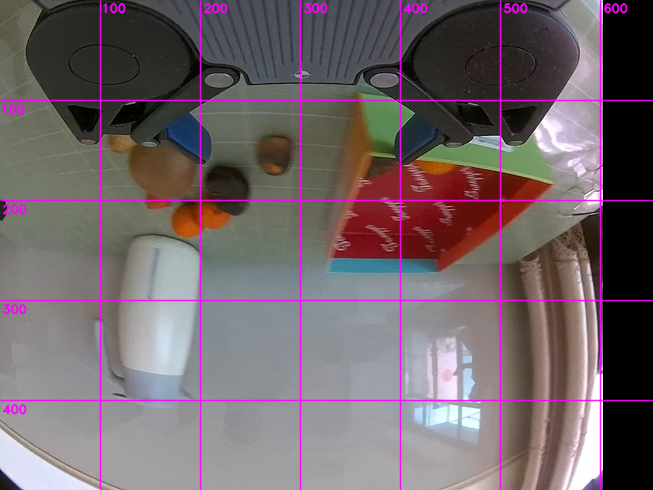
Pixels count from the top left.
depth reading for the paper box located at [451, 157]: 0.150 m
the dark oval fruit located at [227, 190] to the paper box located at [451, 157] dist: 0.187 m
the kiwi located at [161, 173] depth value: 0.200 m
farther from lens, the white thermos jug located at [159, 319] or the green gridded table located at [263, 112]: The white thermos jug
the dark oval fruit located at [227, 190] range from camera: 0.250 m
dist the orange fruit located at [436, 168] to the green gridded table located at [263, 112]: 0.137 m
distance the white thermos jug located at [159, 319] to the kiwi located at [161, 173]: 0.247 m
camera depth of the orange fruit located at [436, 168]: 0.194 m
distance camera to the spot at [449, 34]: 0.041 m
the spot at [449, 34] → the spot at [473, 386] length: 0.660 m
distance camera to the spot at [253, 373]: 0.446 m
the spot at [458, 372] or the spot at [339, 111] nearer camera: The spot at [339, 111]
